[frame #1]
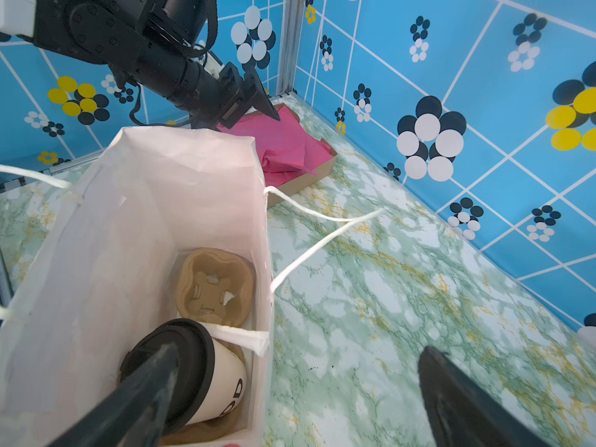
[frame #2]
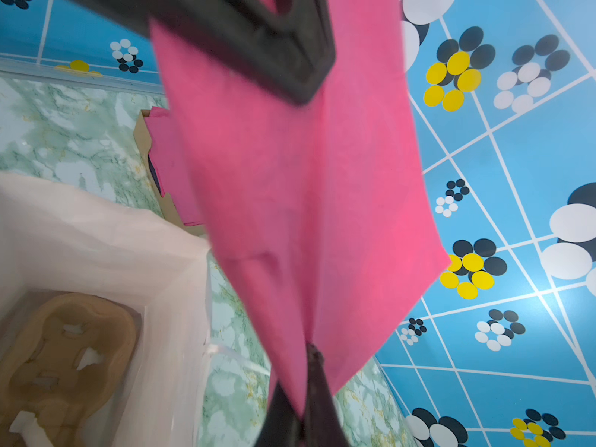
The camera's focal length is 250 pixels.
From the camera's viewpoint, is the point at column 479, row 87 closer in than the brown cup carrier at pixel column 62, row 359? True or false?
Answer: false
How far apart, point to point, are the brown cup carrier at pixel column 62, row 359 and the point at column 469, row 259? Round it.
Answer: 62 cm
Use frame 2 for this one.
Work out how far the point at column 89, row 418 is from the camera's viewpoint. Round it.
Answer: 26 cm
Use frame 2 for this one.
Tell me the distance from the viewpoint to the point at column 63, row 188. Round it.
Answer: 13 cm
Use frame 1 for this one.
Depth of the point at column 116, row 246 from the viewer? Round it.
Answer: 22 cm
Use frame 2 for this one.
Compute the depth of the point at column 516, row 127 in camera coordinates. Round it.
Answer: 40 cm
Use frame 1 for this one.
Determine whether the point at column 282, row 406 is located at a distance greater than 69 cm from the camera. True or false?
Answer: false
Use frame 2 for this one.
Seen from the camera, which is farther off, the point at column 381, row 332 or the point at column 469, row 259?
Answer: the point at column 469, row 259
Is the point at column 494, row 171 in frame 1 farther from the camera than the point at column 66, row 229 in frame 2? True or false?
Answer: true
